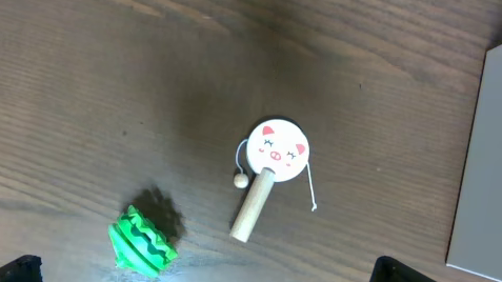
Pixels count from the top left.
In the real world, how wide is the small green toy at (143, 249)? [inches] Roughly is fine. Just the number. 2
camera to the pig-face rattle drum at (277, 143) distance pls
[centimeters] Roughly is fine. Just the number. 27
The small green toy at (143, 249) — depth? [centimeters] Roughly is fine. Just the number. 23
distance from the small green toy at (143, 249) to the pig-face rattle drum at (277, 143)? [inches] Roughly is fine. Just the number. 5
